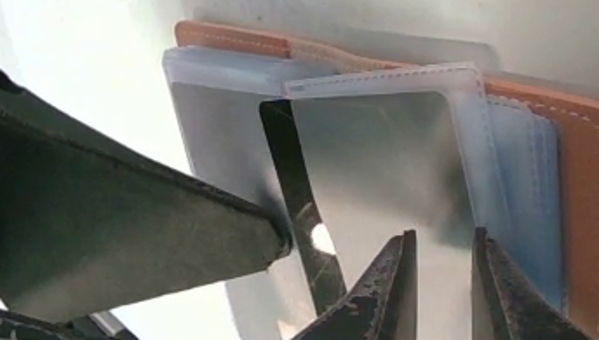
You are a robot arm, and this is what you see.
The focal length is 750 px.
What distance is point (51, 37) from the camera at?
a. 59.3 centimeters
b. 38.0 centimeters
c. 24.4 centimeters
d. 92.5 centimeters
b
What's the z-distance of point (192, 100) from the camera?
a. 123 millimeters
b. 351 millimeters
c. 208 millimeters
c
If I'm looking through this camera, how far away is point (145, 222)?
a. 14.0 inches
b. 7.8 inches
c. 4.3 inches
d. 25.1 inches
b
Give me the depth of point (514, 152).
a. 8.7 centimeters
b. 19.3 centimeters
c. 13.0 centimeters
c
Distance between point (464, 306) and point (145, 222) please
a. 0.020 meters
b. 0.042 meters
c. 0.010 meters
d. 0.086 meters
d
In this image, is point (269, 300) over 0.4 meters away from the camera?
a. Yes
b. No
b
